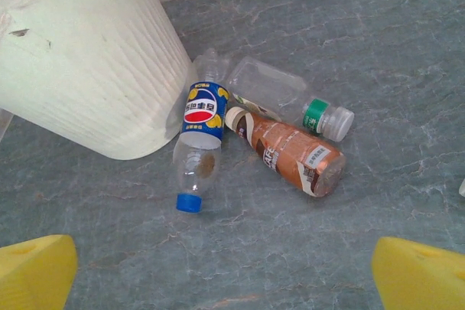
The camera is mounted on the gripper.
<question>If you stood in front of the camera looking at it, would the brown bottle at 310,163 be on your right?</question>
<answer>no</answer>
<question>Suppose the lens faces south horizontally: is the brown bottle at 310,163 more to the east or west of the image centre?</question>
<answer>west</answer>
